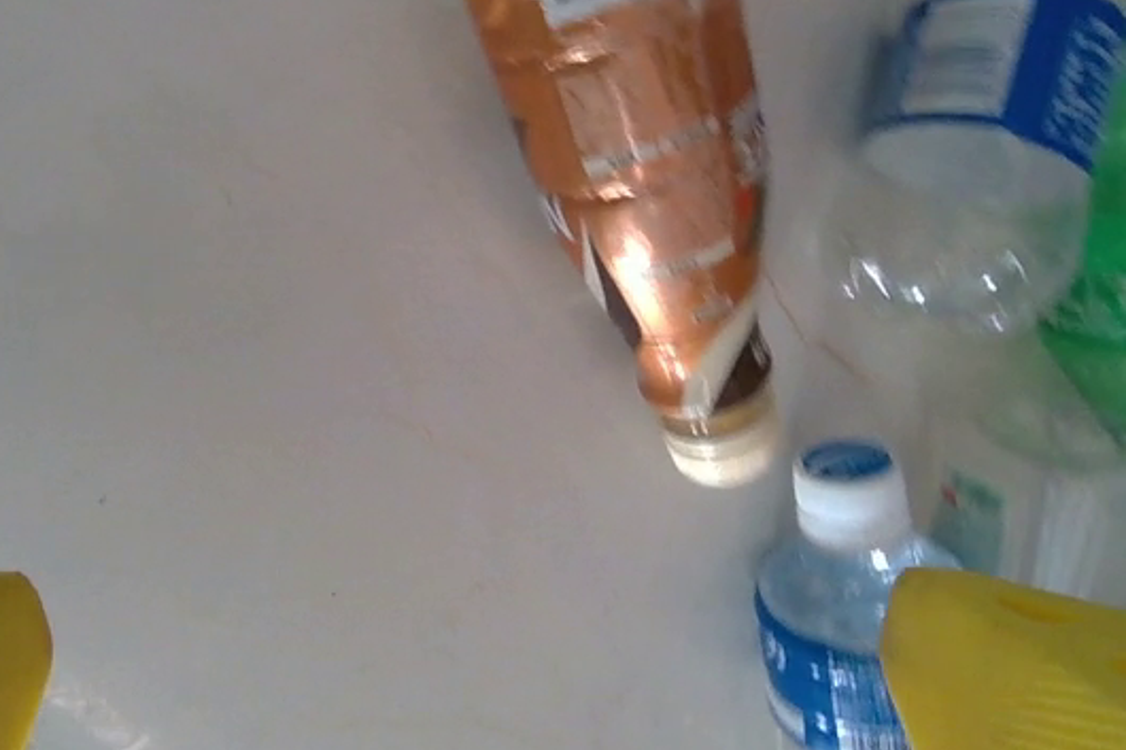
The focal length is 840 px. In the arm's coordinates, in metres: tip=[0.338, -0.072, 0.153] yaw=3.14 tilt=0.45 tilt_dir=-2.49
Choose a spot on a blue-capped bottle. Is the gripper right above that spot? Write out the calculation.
Blue-capped bottle: at (825, 581)
Going straight down, the gripper lands at: (276, 352)
Offset right in the picture ~ 0.150 m
Offset up in the picture ~ -0.076 m
Picture right, in the arm's axes = (cos(yaw), sin(yaw)) = (cos(3.14), sin(3.14)) = (-1.000, 0.002)
Picture up, in the arm's axes = (-sin(yaw), cos(yaw)) = (-0.002, -1.000)
Move = offset right * picture right + offset up * picture up = 0.150 * (-1.000, 0.002) + (-0.076) * (-0.002, -1.000) = (-0.150, 0.076) m
New position = tip + move = (0.338, -0.072) + (-0.150, 0.076) = (0.188, 0.004) m
Distance to move = sqrt((-0.150)**2 + 0.076**2) = 0.168 m
Lined up (within 0.02 m)? 0.168 >= 0.02, so no
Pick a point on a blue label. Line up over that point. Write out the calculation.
Blue label: at (1014, 58)
Going straight down, the gripper lands at: (276, 352)
Offset right in the picture ~ 0.180 m
Offset up in the picture ~ 0.072 m
Picture right, in the arm's axes = (cos(yaw), sin(yaw)) = (cos(3.14), sin(3.14)) = (-1.000, 0.002)
Picture up, in the arm's axes = (-sin(yaw), cos(yaw)) = (-0.002, -1.000)
Move = offset right * picture right + offset up * picture up = 0.180 * (-1.000, 0.002) + 0.072 * (-0.002, -1.000) = (-0.180, -0.072) m
New position = tip + move = (0.338, -0.072) + (-0.180, -0.072) = (0.158, -0.144) m
Distance to move = sqrt((-0.180)**2 + (-0.072)**2) = 0.194 m
Lined up before the move (within 0.02 m)? 0.194 >= 0.02, so no
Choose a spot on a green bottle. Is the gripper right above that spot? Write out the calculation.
Green bottle: at (1086, 326)
Going straight down, the gripper lands at: (276, 352)
Offset right in the picture ~ 0.251 m
Offset up in the picture ~ -0.008 m (as if seen from straight overhead; perspective puts the point's pixel above the landing spot)
Picture right, in the arm's axes = (cos(yaw), sin(yaw)) = (cos(3.14), sin(3.14)) = (-1.000, 0.002)
Picture up, in the arm's axes = (-sin(yaw), cos(yaw)) = (-0.002, -1.000)
Move = offset right * picture right + offset up * picture up = 0.251 * (-1.000, 0.002) + (-0.008) * (-0.002, -1.000) = (-0.251, 0.009) m
New position = tip + move = (0.338, -0.072) + (-0.251, 0.009) = (0.087, -0.063) m
Distance to move = sqrt((-0.251)**2 + 0.009**2) = 0.251 m
Lined up (within 0.02 m)? 0.251 >= 0.02, so no
